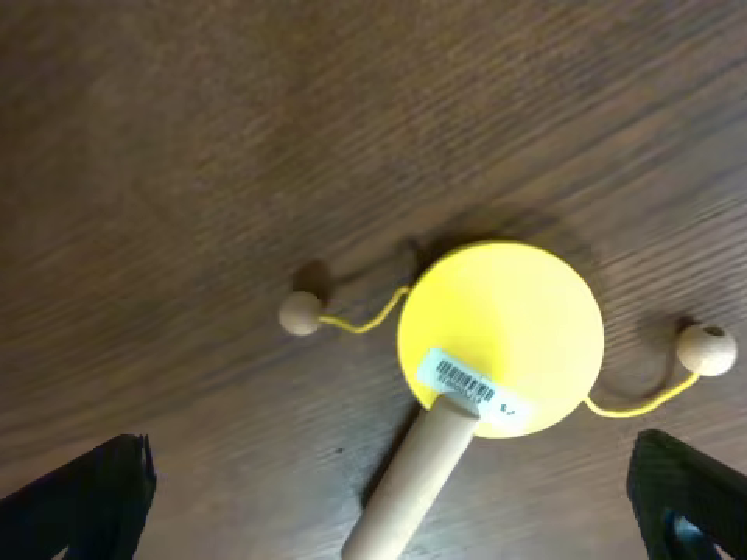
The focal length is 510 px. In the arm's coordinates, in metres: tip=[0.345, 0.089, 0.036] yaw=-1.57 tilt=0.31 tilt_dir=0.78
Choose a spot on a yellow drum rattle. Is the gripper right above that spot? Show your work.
Yellow drum rattle: at (501, 357)
Spot straight below the gripper: (419, 385)
Gap right in the picture ≈ 0.019 m
Gap up in the picture ≈ 0.009 m
Picture right, in the arm's axes = (cos(yaw), sin(yaw)) = (cos(-1.57), sin(-1.57)) = (0.001, -1.000)
Picture up, in the arm's axes = (-sin(yaw), cos(yaw)) = (1.000, 0.001)
Move = gap right × picture right + gap up × picture up = 0.019 × (0.001, -1.000) + 0.009 × (1.000, 0.001) = (0.009, -0.019) m
New position = tip + move = (0.345, 0.089) + (0.009, -0.019) = (0.354, 0.070) m
Length of the move = √(0.009² + (-0.019)²) = 0.021 m
Lined up (within 0.02 m)? 0.021 ≥ 0.02, so no
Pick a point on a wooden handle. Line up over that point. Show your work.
Wooden handle: at (416, 483)
Spot straight below the gripper: (419, 385)
Gap right in the picture ≈ 0.000 m
Gap up in the picture ≈ -0.026 m
Picture right, in the arm's axes = (cos(yaw), sin(yaw)) = (cos(-1.57), sin(-1.57)) = (0.001, -1.000)
Picture up, in the arm's axes = (-sin(yaw), cos(yaw)) = (1.000, 0.001)
Move = gap right × picture right + gap up × picture up = 0.000 × (0.001, -1.000) + (-0.026) × (1.000, 0.001) = (-0.026, 0.000) m
New position = tip + move = (0.345, 0.089) + (-0.026, 0.000) = (0.319, 0.089) m
Length of the move = √((-0.026)² + 0.000²) = 0.026 m
Lined up before the move (within 0.02 m)? 0.026 ≥ 0.02, so no
